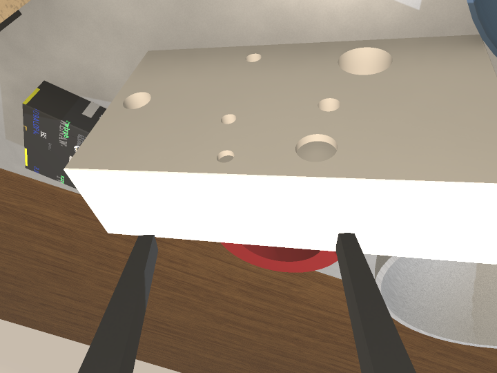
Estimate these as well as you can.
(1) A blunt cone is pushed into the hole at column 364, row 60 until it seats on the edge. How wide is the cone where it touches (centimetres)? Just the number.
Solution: 3.0
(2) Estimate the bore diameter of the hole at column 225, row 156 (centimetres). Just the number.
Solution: 0.9
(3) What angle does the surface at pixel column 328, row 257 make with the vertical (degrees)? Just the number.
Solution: 90
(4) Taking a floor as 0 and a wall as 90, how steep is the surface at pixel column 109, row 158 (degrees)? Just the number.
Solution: 90
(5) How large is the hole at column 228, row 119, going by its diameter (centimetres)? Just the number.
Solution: 0.8
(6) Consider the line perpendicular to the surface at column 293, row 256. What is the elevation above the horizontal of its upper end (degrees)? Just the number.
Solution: 0
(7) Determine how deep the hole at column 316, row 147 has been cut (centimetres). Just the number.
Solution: 0.4
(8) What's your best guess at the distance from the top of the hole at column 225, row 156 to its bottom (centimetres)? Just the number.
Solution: 0.3
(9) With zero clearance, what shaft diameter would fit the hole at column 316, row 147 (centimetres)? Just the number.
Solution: 1.9
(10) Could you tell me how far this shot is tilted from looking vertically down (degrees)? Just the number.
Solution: 50
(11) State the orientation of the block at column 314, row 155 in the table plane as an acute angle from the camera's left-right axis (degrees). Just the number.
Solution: 9
